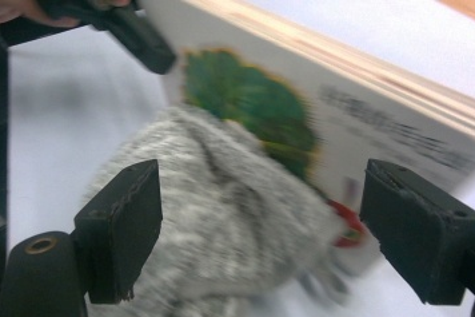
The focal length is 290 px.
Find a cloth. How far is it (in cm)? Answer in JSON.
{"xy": [250, 230], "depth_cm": 16.1}
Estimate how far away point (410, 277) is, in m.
0.077
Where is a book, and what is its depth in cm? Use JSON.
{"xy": [336, 110], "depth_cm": 11.3}
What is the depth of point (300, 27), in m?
0.117
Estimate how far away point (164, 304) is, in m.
0.145
